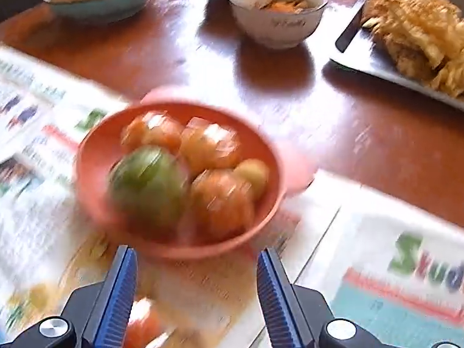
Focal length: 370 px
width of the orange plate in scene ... 0.144 meters
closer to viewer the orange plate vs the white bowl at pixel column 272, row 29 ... the orange plate
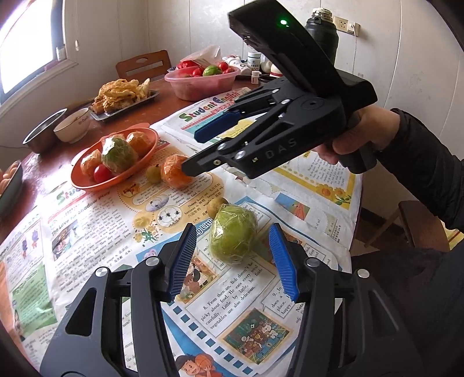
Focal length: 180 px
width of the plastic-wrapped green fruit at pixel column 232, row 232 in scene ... 0.034 meters
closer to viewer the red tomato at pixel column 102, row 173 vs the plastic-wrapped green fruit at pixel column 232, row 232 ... the plastic-wrapped green fruit
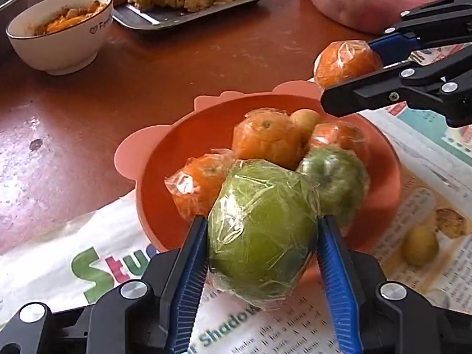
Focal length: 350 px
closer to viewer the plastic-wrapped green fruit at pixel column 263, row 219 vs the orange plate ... the plastic-wrapped green fruit
